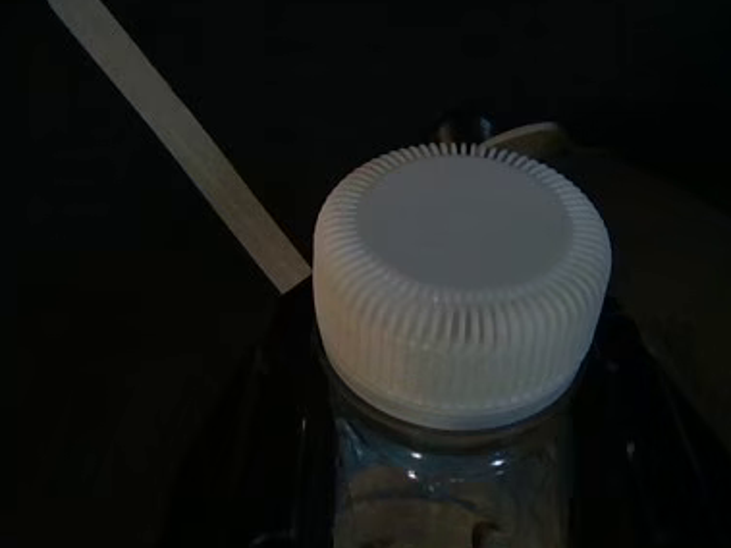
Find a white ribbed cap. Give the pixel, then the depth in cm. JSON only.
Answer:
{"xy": [463, 274], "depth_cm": 7.2}

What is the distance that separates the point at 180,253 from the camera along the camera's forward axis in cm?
65.4

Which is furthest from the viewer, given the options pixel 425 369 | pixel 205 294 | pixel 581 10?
pixel 205 294

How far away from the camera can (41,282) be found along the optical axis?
2.198 feet

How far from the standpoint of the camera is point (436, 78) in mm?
589

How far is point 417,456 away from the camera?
0.078 metres

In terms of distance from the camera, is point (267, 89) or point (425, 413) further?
point (267, 89)

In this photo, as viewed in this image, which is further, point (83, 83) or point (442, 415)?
point (83, 83)

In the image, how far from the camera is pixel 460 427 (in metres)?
0.074

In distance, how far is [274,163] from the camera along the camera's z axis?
0.616 m

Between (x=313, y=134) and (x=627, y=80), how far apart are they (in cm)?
24.4

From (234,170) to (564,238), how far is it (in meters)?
0.565

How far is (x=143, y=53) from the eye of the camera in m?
0.592

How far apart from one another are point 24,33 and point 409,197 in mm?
605

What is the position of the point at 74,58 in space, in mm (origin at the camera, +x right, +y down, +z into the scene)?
(-224, -166, 602)

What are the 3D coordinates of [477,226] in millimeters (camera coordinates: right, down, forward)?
(11, -5, 77)

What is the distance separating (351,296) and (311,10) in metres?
0.543

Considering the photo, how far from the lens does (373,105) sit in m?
0.597
